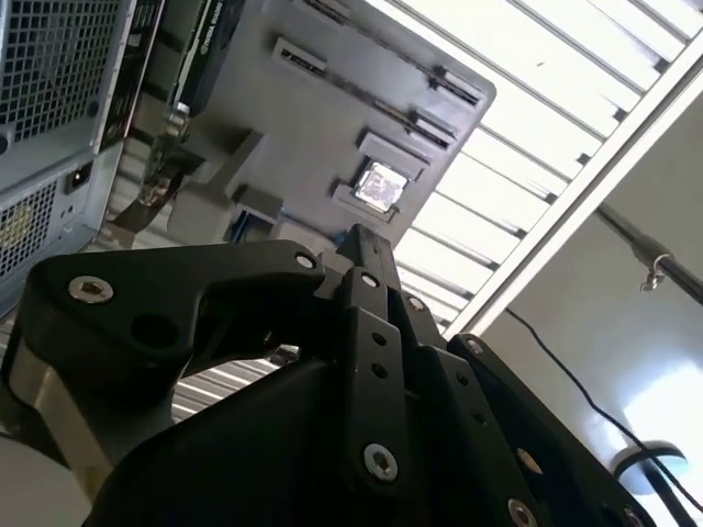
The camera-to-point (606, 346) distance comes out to 1.473 m.
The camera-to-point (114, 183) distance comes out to 0.371 m.
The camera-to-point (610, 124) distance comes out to 0.341 m.
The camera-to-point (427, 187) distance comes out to 0.361 m.
